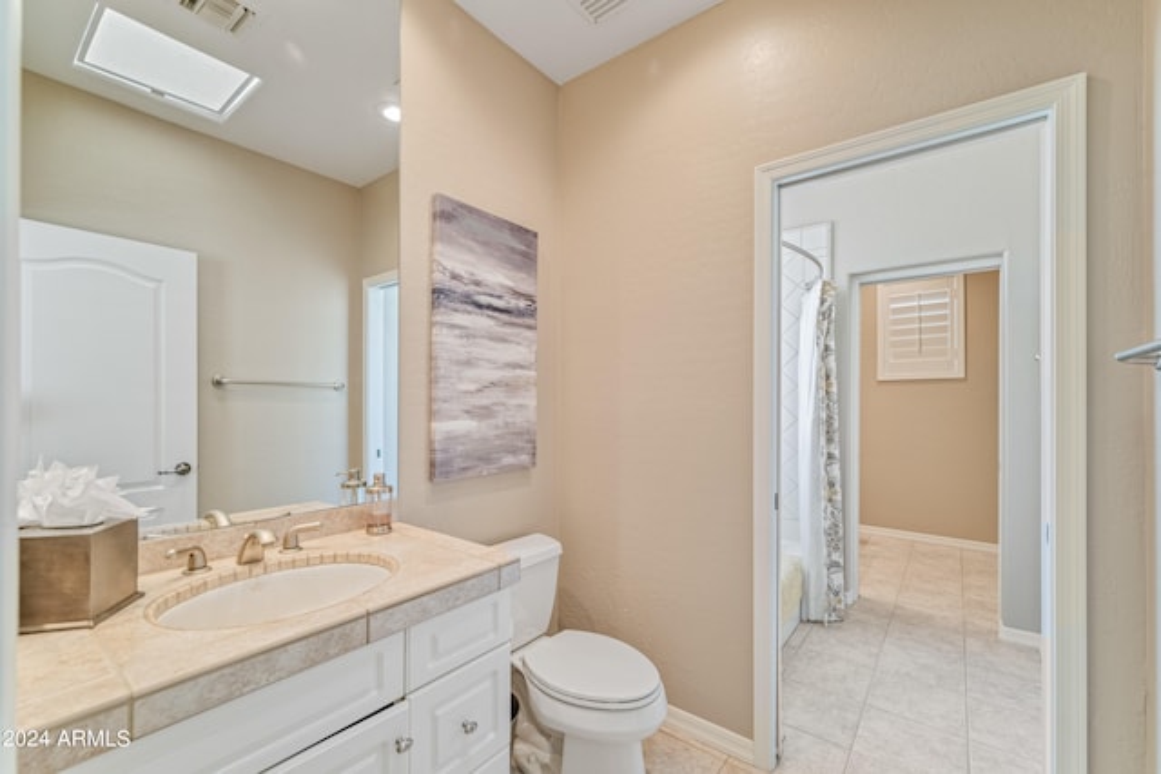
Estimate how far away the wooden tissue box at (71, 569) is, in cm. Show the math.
Edges: (19, 576), (138, 576)
Physical span ~ 21.4 cm
Span in pixels = 138 - 19 = 119 px
Focal length ~ 490 px
Distance from the camera = focal length * physical span / span in pixels = 490 * 21.4 / 119 = 88.1 cm
